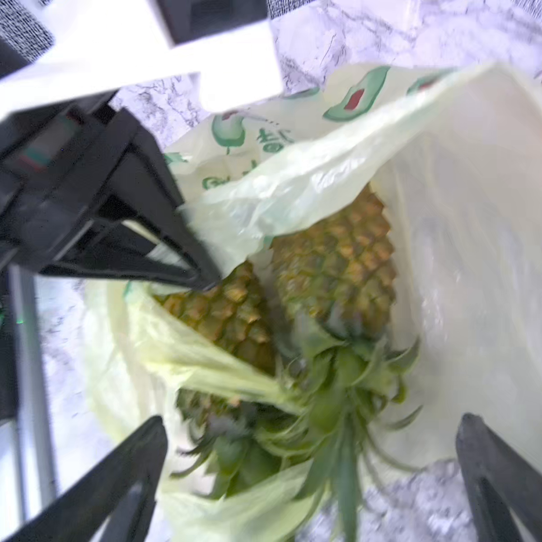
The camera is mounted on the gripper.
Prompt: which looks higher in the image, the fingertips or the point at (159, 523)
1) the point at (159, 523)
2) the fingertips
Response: 2) the fingertips

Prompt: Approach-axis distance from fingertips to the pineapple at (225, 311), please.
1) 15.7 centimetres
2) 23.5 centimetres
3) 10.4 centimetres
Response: 3) 10.4 centimetres

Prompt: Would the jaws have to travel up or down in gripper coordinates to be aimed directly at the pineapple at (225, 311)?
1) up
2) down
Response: 2) down

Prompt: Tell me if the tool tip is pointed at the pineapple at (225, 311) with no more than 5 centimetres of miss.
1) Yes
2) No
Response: 2) No

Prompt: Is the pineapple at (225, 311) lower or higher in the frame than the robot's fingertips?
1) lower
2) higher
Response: 2) higher

